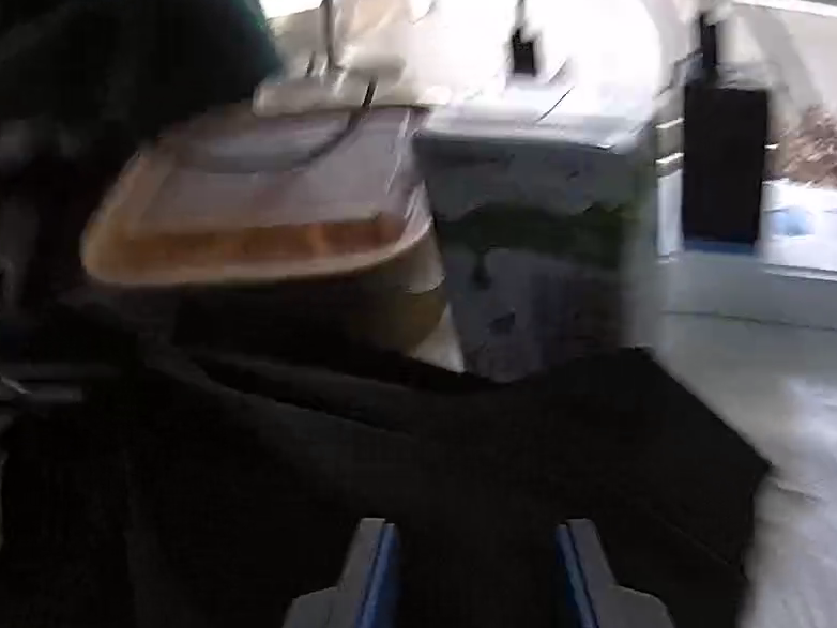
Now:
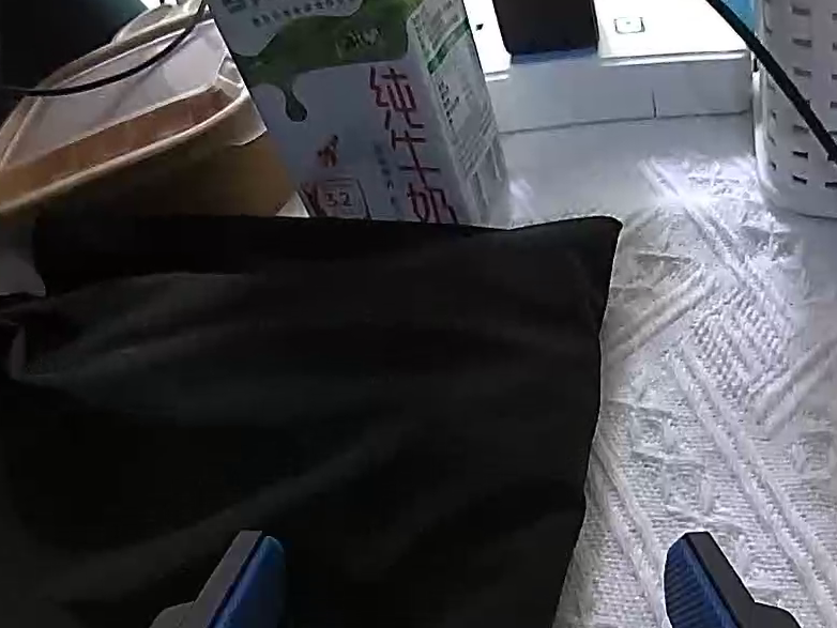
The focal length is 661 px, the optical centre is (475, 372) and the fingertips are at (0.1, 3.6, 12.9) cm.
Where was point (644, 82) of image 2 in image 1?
[798, 294]
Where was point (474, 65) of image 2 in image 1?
[654, 260]
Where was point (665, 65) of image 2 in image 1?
[820, 282]
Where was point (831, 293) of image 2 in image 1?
out of view
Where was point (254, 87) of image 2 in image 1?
[445, 243]
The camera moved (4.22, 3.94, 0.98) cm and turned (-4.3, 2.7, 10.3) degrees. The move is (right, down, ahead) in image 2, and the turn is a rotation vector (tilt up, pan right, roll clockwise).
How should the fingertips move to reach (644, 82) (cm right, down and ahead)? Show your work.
Same point in image 1: (798, 294)
Lens distortion: too large to triangulate
Depth ≈ 22.5 cm
Right of the camera ≈ 6.4 cm
Down from the camera ≈ -10.9 cm
From the fingertips = (right, down, depth) − fingertips = (6.4, -10.9, 22.5) − (0.1, 3.6, 12.9) = (6.3, -14.5, 9.6) cm
Between the fingers? no
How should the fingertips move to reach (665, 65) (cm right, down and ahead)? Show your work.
Same point in image 1: (820, 282)
Lens distortion: too large to triangulate
Depth ≈ 21.8 cm
Right of the camera ≈ 7.0 cm
Down from the camera ≈ -11.4 cm
From the fingertips = (right, down, depth) − fingertips = (7.0, -11.4, 21.8) − (0.1, 3.6, 12.9) = (6.9, -15.0, 8.9) cm
Between the fingers? no
